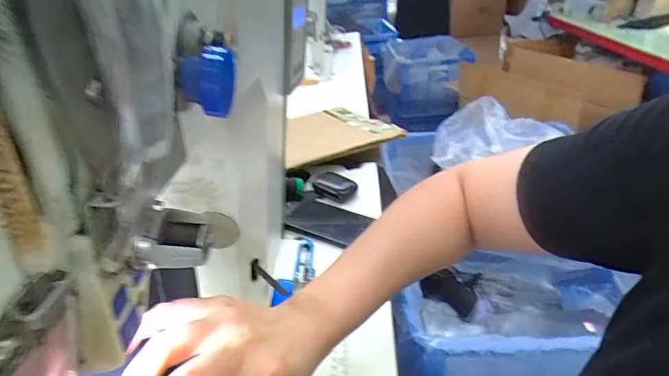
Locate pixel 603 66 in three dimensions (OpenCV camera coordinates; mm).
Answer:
(1068, -483, 1607)

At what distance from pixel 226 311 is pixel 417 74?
75.16 inches

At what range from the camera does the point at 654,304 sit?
0.223 metres

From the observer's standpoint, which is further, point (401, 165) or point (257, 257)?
point (401, 165)

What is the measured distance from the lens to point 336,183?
71.6cm

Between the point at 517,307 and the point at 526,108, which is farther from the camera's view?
the point at 526,108

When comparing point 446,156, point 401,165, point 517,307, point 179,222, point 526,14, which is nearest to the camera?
point 179,222

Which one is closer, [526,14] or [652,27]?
[652,27]

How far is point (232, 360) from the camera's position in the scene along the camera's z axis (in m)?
0.220

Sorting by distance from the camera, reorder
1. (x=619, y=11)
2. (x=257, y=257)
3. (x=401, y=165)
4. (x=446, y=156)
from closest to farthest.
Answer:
1. (x=257, y=257)
2. (x=446, y=156)
3. (x=401, y=165)
4. (x=619, y=11)

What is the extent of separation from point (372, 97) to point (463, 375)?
1461mm

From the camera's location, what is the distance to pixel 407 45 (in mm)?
2420

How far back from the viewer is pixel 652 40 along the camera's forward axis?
1415 mm

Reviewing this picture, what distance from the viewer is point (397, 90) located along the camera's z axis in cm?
223.3

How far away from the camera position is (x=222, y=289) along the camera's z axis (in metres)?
0.460

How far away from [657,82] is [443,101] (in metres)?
0.927

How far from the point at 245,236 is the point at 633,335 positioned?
1.124ft

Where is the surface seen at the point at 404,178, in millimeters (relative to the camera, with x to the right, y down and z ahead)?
(231, -30, 1333)

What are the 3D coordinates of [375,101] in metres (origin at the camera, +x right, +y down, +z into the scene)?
(0.197, -0.419, 1.958)

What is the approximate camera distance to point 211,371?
0.677 feet

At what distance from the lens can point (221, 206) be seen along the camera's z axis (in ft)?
1.341

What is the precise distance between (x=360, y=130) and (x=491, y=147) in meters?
0.418

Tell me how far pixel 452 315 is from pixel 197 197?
2.605 feet
